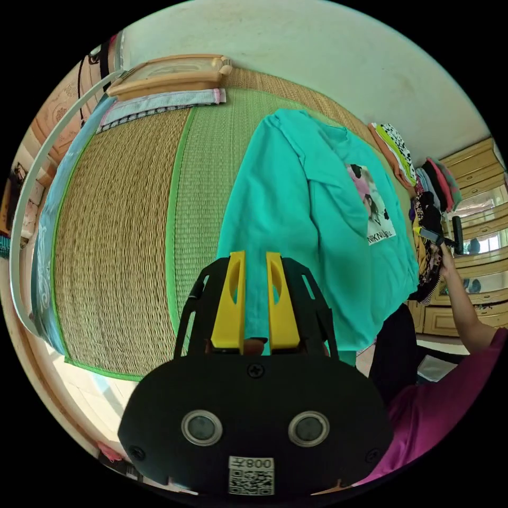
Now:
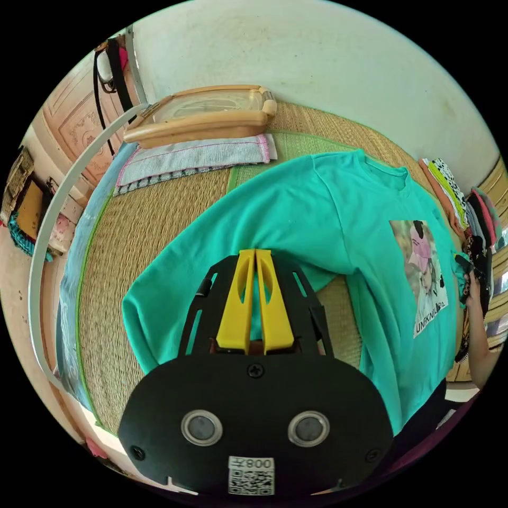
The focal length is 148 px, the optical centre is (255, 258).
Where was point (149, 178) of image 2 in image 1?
[128, 116]
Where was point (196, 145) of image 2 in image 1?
[166, 94]
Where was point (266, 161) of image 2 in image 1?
[217, 102]
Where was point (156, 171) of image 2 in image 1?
[135, 111]
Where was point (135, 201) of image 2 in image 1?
[116, 132]
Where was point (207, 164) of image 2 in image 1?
[174, 104]
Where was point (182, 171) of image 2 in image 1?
[155, 110]
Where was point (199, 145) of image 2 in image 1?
[168, 94]
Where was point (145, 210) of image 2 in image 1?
[125, 135]
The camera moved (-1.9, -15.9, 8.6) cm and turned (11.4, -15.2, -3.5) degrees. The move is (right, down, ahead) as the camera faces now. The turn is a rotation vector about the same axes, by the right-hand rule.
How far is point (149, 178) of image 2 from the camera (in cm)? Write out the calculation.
In image 1: (128, 116)
Lens distortion: too large to triangulate
Depth by eye ≈ 22.6 cm
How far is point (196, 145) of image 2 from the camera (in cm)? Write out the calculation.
In image 1: (166, 94)
Lens distortion: too large to triangulate
Depth by eye ≈ 23.9 cm
